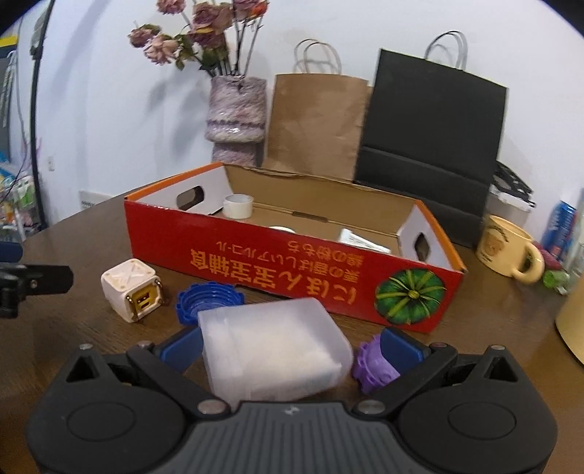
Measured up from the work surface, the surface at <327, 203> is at 0.030 metres.
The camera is 0.158 metres above the work surface.
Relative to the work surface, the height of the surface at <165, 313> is 0.000 metres.
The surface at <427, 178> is 0.100 metres above the work surface.
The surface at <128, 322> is 0.000 metres above the work surface.
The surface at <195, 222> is 0.064 metres above the work surface.
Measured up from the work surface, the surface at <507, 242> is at 0.056 metres.
